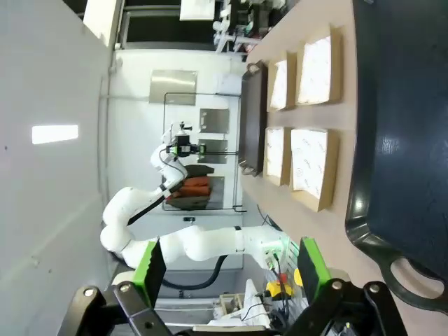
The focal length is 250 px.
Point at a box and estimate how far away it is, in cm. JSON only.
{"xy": [305, 196], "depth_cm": 50.6}
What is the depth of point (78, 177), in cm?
308.5
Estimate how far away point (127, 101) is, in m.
4.054
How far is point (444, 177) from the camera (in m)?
0.191
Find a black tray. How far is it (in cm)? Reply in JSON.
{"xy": [397, 211], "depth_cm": 26.3}
